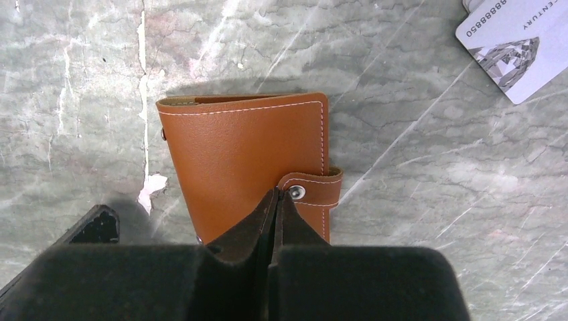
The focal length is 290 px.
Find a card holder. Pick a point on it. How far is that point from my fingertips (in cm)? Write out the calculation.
Where the fingertips would meet: pixel (278, 195), depth ≈ 14.9 cm
Card holder: pixel (247, 140), depth ≈ 13.5 cm
Forward = object depth − fingertip depth = 13.5 − 14.9 = -1.4 cm
Right of the fingertips ≈ -1.4 cm
Down from the fingertips ≈ -2.7 cm
Straight-line distance = √(forward² + right² + down²) = √((-1.4)² + (-1.4)² + (-2.7)²) = 3.3 cm
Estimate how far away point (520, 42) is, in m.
0.126
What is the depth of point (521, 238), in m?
0.202
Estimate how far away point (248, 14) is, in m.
0.122
